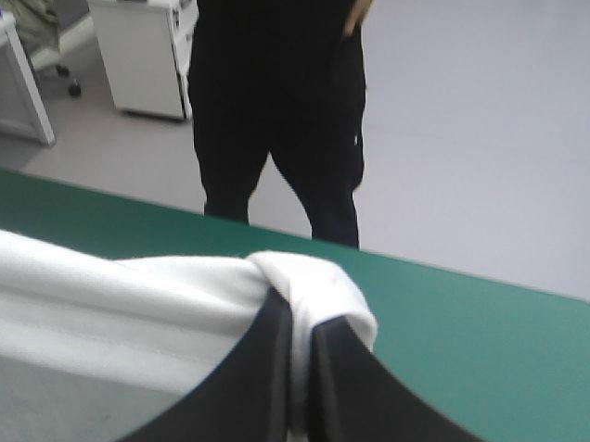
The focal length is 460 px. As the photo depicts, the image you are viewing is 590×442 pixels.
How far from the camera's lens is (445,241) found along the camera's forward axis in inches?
65.95

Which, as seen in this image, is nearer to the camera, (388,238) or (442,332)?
(442,332)

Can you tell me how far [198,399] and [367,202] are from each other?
176.3 centimetres

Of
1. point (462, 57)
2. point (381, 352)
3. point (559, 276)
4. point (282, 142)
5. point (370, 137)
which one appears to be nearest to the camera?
point (381, 352)

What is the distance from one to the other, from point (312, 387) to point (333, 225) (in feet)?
3.18

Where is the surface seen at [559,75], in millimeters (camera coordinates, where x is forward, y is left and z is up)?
(2552, -1479, 815)

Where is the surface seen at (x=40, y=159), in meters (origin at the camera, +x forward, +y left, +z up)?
(2.070, 1.146, 0.277)

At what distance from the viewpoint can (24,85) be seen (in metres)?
1.98

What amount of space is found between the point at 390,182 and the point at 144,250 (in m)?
1.32

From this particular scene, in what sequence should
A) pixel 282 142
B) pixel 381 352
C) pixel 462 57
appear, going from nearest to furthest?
pixel 381 352
pixel 282 142
pixel 462 57

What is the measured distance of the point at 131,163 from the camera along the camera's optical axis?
2.07 meters

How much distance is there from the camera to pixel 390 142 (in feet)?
6.83

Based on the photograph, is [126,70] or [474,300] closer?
[474,300]

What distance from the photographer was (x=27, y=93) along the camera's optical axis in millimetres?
2004

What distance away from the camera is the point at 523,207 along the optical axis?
5.943 feet

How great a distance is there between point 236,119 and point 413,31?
2403 millimetres

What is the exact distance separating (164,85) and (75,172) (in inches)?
22.61

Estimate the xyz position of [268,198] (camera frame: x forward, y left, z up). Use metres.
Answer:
(1.925, 0.111, 0.094)

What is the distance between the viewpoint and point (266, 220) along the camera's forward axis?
183.8cm

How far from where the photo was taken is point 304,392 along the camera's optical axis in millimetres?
103

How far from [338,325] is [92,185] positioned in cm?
206.6

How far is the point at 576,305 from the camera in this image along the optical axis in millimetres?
719
